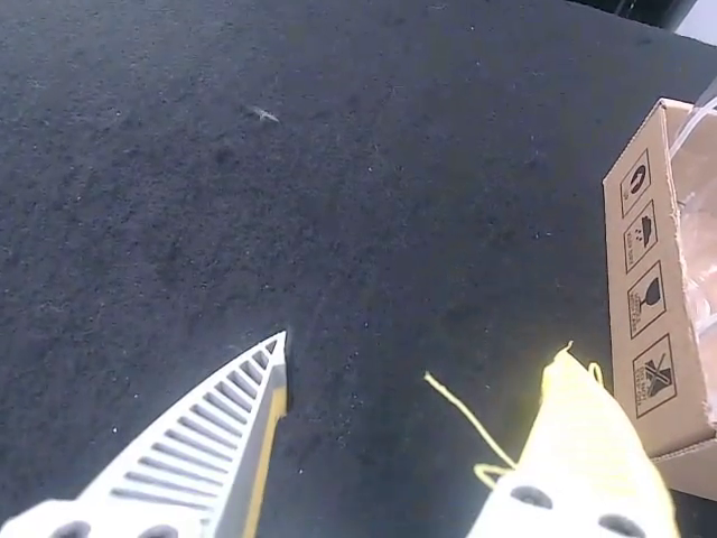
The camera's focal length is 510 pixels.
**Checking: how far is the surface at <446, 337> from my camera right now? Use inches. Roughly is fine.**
8 in

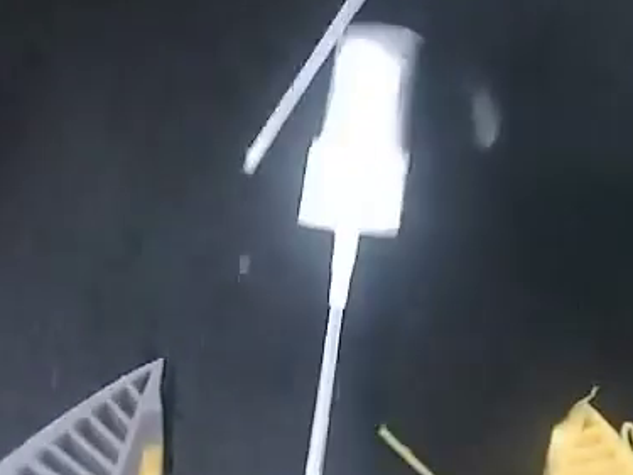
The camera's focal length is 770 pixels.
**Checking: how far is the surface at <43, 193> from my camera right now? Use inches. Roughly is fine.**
8 in

